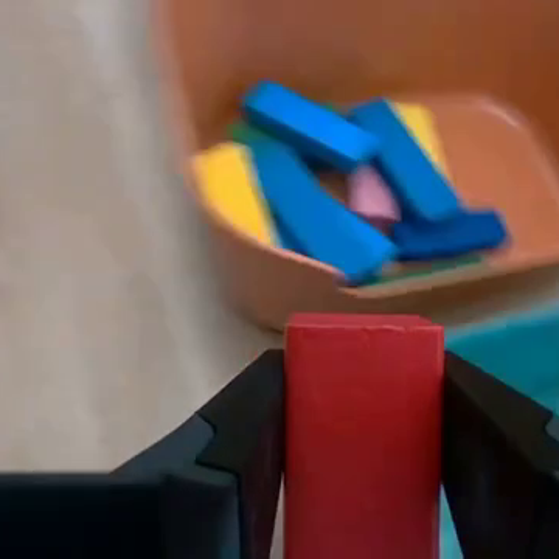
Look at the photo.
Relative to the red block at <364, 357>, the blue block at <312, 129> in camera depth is farther.
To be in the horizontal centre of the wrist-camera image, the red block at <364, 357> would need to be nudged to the left.
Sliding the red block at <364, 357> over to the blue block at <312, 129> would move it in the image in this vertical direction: up.
